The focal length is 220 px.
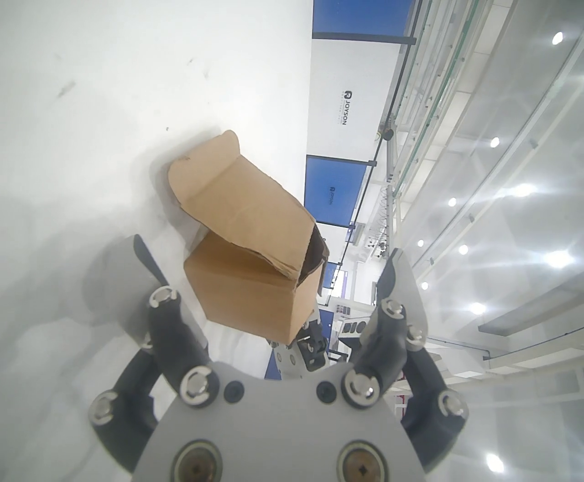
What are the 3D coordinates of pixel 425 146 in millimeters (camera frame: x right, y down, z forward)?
(3521, -2341, 5280)

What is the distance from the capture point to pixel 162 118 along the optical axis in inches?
4.28

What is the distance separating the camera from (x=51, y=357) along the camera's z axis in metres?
0.077

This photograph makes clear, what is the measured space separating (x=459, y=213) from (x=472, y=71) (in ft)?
9.087

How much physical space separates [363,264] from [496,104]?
15.555 feet

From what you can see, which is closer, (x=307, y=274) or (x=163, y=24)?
(x=163, y=24)

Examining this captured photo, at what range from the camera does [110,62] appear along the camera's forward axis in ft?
0.254

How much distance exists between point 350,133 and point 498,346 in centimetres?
527.9

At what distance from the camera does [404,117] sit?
5.523 m

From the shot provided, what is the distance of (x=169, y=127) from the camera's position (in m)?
0.115

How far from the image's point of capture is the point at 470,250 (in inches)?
182.33

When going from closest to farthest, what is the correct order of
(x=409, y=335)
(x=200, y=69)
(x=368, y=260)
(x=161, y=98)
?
(x=409, y=335) < (x=161, y=98) < (x=200, y=69) < (x=368, y=260)

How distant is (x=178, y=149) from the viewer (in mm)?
124

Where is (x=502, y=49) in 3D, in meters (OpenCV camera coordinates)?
(3.867, -3.371, 3.320)

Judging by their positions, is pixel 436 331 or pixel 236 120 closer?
pixel 236 120

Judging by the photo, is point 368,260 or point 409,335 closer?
point 409,335

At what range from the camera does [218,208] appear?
13.1 centimetres

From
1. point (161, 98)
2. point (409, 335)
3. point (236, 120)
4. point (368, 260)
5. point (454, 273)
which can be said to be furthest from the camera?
point (368, 260)

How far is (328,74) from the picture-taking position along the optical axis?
2466 millimetres

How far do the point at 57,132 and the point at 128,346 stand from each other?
0.107m

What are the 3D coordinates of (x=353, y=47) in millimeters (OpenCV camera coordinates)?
(735, -2018, 2180)

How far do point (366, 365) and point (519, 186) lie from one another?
5.309m

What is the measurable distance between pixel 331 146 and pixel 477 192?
3157 millimetres
